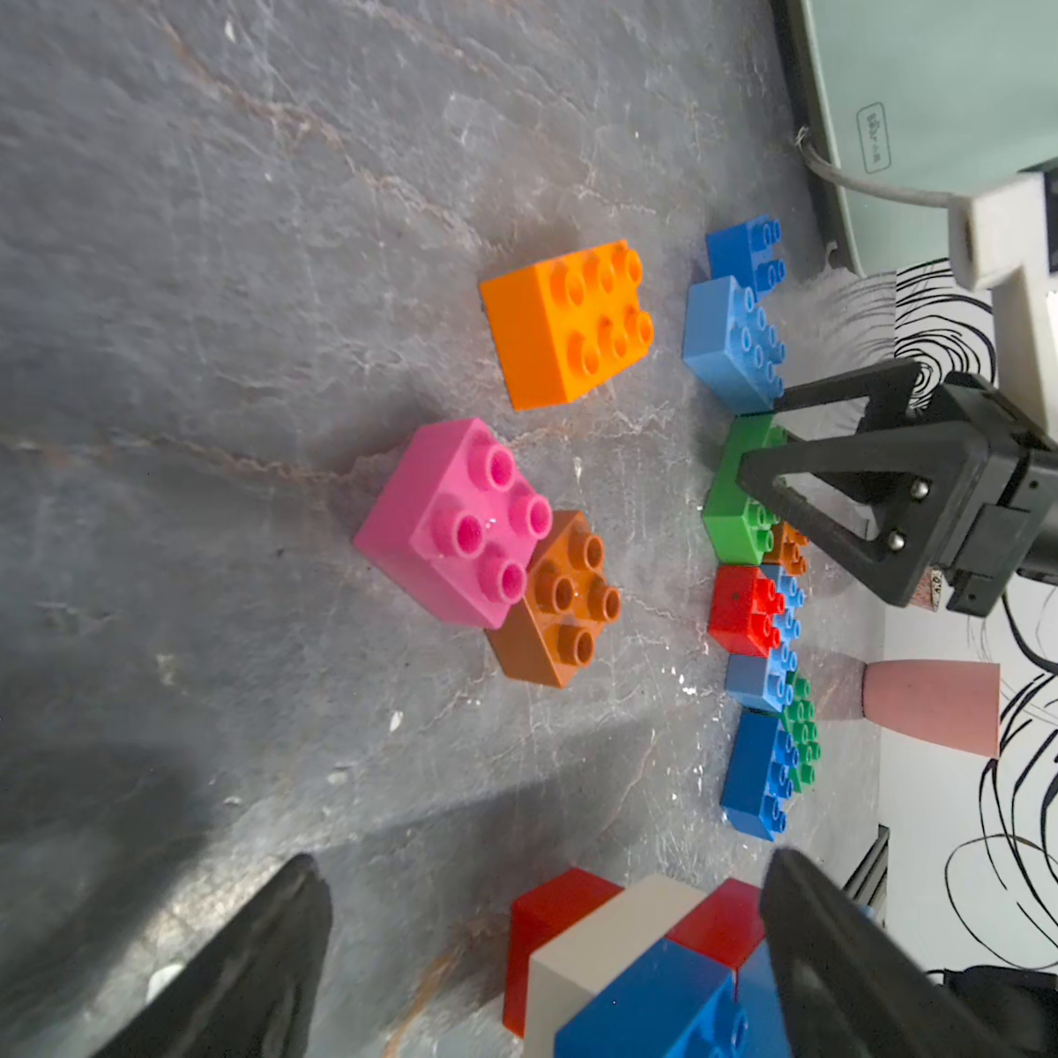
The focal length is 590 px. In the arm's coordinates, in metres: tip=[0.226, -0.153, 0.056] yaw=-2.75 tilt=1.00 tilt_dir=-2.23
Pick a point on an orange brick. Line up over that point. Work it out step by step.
Orange brick: pixel (569, 321)
Where the gripper would land: (356, 789)
Error right in the picture ≈ 0.051 m
Error up in the picture ≈ 0.099 m
Picture right, in the arm's axes = (cos(yaw), sin(yaw)) = (cos(-2.75), sin(-2.75)) = (-0.924, -0.382)
Picture up, in the arm's axes = (-sin(yaw), cos(yaw)) = (0.382, -0.924)
Move = error right * picture right + error up * picture up = 0.051 * (-0.924, -0.382) + 0.099 * (0.382, -0.924) = (-0.009, -0.111) m
New position = tip + move = (0.226, -0.153) + (-0.009, -0.111) = (0.217, -0.264) m
Distance to move = sqrt((-0.009)^2 + (-0.111)^2) = 0.111 m
Already lined up (within 0.02 m)? 0.111 >= 0.02, so no
